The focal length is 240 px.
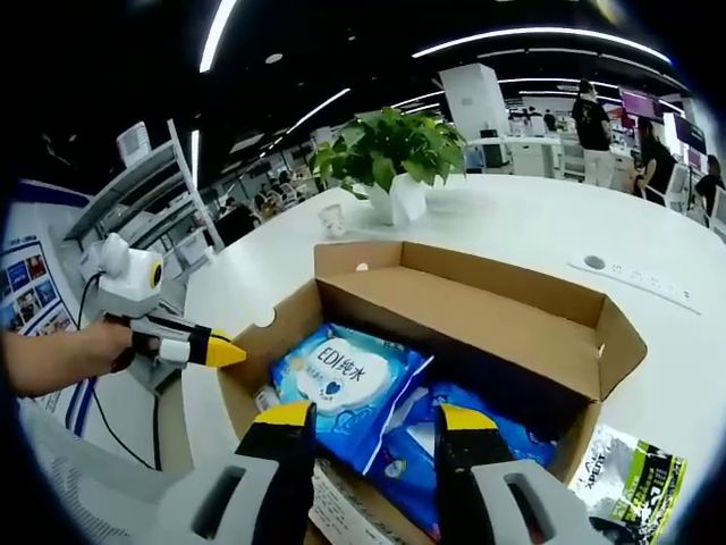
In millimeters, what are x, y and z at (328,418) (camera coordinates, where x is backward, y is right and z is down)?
(-171, -36, 100)

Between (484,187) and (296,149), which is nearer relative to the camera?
(484,187)

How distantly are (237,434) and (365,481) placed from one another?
0.108m

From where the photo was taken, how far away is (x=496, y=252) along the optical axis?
1.200ft

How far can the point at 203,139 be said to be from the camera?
3010 mm

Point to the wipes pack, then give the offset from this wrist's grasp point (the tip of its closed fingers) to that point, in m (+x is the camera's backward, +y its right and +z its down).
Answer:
(346, 369), offset (-0.079, -0.035, 0.013)

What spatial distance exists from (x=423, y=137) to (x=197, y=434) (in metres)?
0.671

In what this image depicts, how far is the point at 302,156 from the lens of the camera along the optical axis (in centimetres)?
522.2

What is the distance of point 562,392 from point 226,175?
21.680ft

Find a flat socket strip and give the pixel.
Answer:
[635,273]

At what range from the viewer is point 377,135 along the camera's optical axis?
419 mm

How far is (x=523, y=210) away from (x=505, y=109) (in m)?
5.534

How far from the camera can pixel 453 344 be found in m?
0.150

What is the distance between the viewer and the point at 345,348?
0.776 ft

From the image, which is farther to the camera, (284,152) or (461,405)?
(284,152)

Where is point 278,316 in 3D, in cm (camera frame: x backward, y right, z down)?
(-25.4, -10.6, 2.6)

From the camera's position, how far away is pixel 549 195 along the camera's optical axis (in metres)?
0.509

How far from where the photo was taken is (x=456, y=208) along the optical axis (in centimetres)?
58.1

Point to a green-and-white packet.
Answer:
[630, 483]

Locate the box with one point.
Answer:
(477,324)

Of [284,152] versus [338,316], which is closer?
[338,316]
